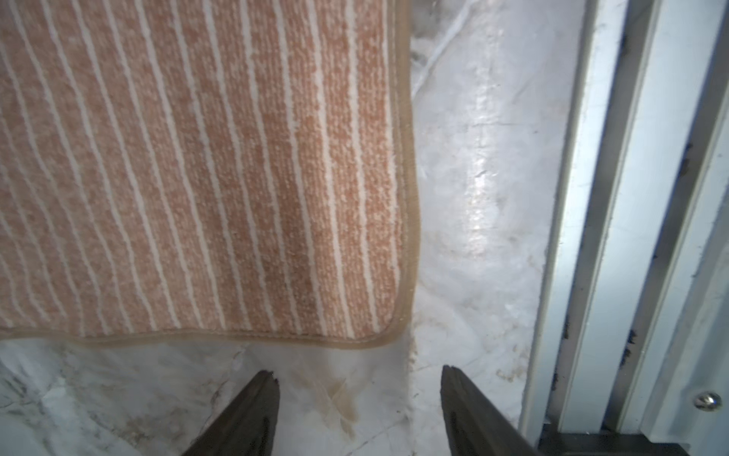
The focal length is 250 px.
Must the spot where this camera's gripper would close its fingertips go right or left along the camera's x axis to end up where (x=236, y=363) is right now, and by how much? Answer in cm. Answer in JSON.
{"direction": "left", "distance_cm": 6.9}

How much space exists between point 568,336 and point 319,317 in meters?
0.122

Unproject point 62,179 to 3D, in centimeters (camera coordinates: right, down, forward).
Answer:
(-13.4, -2.4, 11.5)

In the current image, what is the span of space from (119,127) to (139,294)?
0.076 metres

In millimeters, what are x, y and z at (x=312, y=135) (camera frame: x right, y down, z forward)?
(-19, -37, 102)

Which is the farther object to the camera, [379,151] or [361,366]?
[361,366]

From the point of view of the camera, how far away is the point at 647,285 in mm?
113

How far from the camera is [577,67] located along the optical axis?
0.090 meters

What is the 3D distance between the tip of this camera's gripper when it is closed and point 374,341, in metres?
0.036

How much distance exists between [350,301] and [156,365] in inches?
4.75

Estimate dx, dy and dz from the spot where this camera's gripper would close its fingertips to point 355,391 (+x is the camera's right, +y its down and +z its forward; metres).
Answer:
(-0.003, 0.030, 0.046)

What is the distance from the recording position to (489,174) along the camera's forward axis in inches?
4.03

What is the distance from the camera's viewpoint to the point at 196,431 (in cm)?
16.0

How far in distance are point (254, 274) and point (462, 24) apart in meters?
0.126

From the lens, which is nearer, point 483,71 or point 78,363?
point 483,71

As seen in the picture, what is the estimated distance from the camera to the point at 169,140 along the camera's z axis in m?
0.106

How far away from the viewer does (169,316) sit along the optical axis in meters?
0.134

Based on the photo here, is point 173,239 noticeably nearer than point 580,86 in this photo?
No

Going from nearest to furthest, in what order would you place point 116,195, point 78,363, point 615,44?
point 615,44 < point 116,195 < point 78,363

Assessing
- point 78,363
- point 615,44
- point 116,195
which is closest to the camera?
point 615,44

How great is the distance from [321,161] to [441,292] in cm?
7.7

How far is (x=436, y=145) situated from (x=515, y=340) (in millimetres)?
96

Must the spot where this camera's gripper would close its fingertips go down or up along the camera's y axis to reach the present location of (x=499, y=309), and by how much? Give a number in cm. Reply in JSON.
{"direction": "up", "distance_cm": 1.8}

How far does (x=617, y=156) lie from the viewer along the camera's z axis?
9.8 cm

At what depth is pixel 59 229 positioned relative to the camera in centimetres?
12.3

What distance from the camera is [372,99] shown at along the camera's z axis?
0.096m

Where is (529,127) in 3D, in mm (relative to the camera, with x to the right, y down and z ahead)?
(64, -38, 96)
